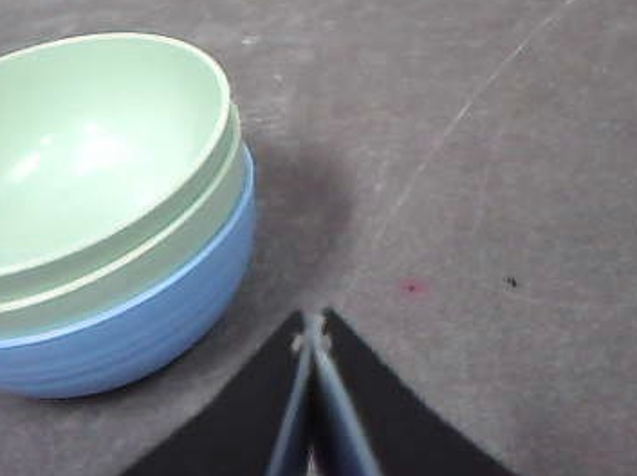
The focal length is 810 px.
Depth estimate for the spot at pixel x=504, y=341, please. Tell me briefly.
Roughly 283 mm.

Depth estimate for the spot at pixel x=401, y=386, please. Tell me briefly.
Roughly 105 mm.

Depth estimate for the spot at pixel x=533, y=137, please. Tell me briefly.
Roughly 371 mm.

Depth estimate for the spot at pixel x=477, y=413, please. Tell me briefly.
Roughly 263 mm.

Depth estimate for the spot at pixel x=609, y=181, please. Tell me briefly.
Roughly 336 mm.

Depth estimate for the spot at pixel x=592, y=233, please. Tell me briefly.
Roughly 314 mm.

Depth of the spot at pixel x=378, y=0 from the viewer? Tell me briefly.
Approximately 524 mm.

